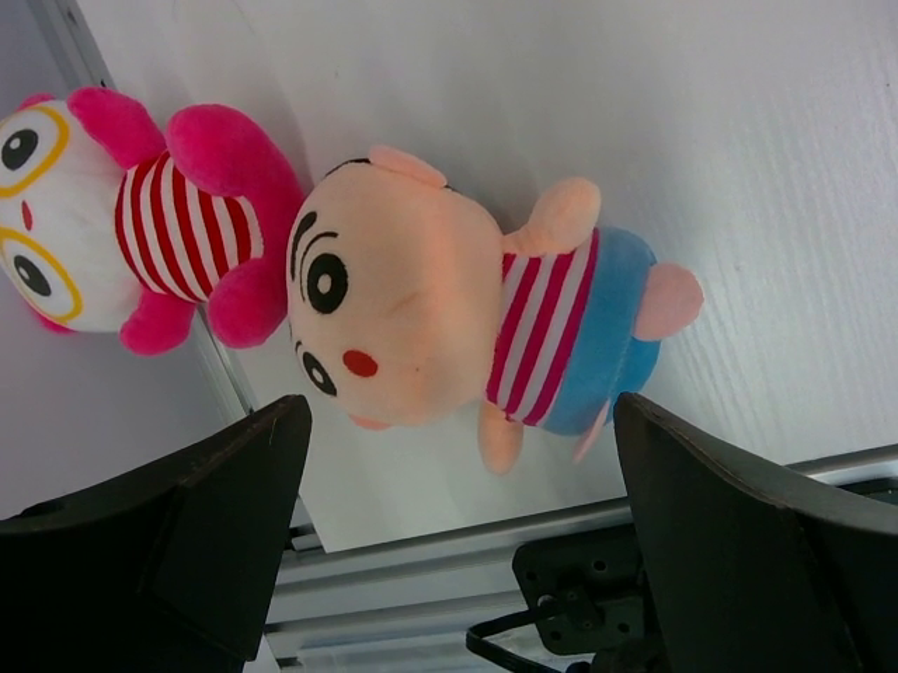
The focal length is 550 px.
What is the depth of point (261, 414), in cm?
12.5
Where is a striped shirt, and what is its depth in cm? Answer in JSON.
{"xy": [183, 234], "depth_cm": 26.2}
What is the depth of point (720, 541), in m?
0.087
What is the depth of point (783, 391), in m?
0.257
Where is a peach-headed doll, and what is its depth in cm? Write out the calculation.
Position in the image: (425, 314)
Edge pixels: (290, 241), (655, 364)
Span in the image = sqrt((655 - 290)^2 + (364 - 241)^2) = 385 px
Real span ≈ 15.1 cm
Distance = focal length * real span / span in the image = 550 * 15.1 / 385 = 21.6 cm
